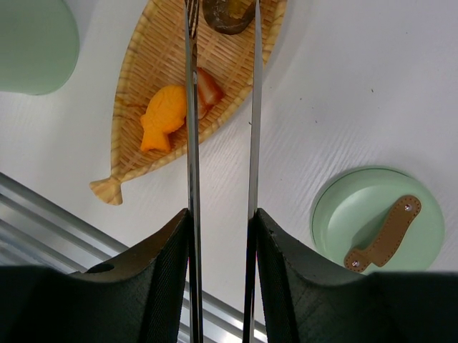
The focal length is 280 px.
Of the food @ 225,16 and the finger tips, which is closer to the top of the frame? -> The food @ 225,16.
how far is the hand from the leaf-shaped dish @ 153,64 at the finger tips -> ~163mm.
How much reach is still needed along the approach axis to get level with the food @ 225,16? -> ~164mm.
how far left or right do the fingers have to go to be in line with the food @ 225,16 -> Right 1mm.
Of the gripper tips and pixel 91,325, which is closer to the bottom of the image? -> Pixel 91,325.
